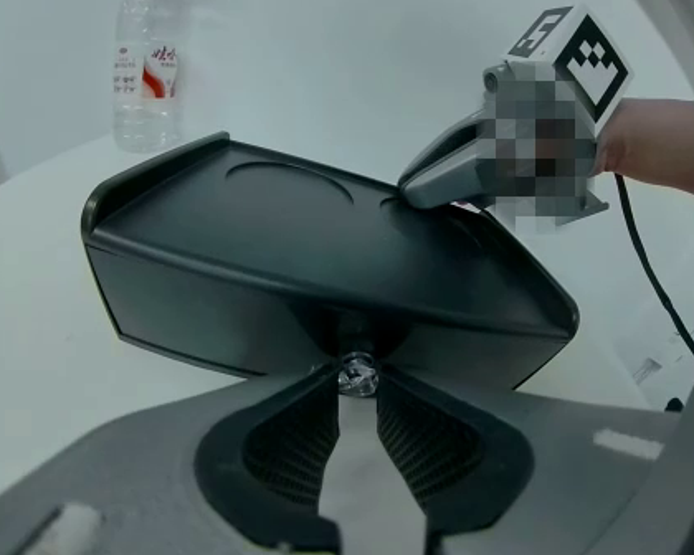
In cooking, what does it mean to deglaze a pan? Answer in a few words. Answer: Loosening browned bits with liquid
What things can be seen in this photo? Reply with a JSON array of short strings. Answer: ["clear bottle with a red and white label", "dark box-like object with a small shiny knob", "black ridged gripper jaws", "grey hand-held gripper with a black and white marker cube", "person's arm", "black cable", "white table"]
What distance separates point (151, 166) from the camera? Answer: The estimated depth of point (151, 166) from the camera is 10.7 centimeters.
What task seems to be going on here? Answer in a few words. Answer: Gripping a drawer-like object by its knob
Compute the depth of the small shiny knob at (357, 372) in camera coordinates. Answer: Along the camera's viewing axis, the small shiny knob at (357, 372) is 11.2 centimeters out.
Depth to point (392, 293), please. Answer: The depth of point (392, 293) is 11.5 centimeters.
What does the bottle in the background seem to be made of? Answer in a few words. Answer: Clear plastic
